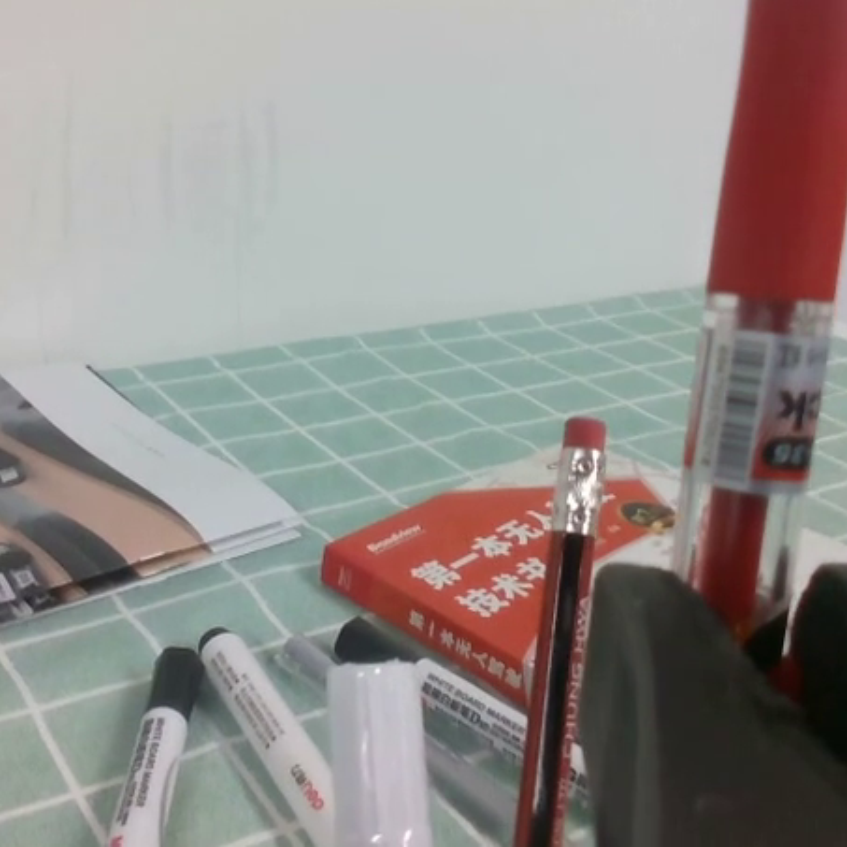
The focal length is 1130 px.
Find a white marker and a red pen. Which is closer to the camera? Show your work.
White marker: pixel (283, 745), depth ≈ 34.6 cm
Red pen: pixel (786, 182), depth ≈ 10.0 cm
Compare the depths: 10.0 < 34.6
Closer to the camera: red pen
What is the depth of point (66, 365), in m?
0.644
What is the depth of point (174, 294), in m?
0.666
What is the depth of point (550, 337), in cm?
75.3
